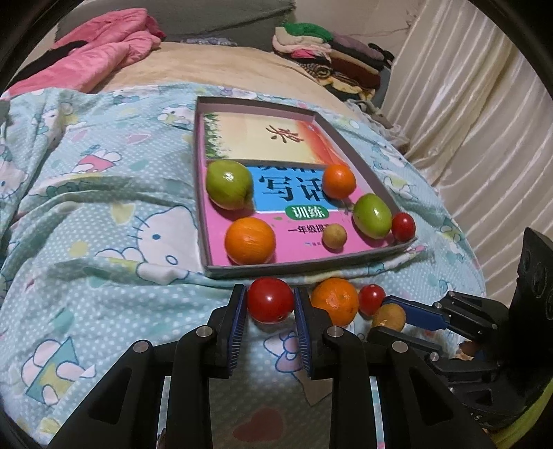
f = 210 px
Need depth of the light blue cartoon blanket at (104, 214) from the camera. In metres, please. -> 0.152 m.
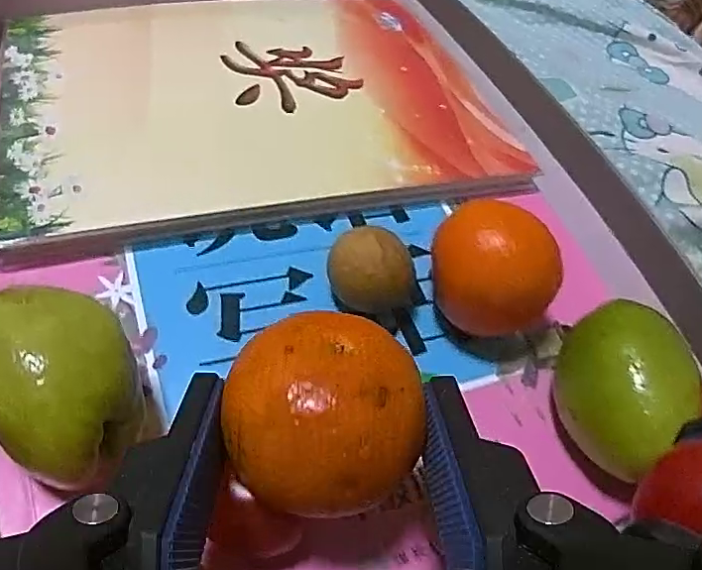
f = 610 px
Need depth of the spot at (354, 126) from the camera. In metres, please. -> 0.225 m.
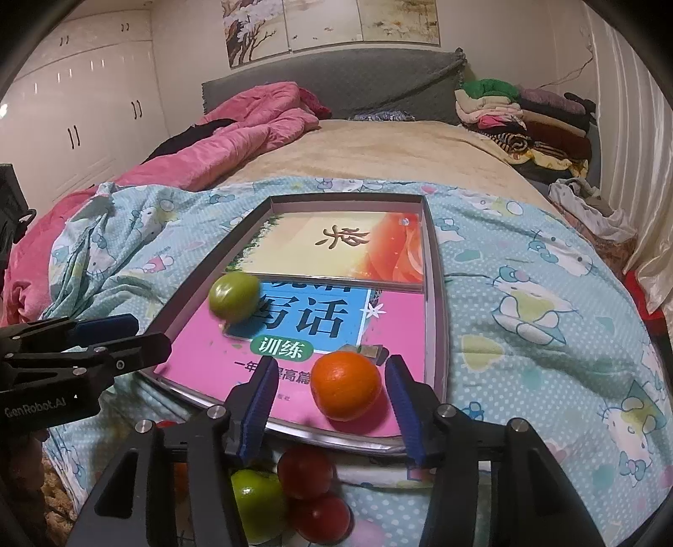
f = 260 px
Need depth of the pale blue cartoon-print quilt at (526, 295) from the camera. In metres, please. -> 0.177 m.
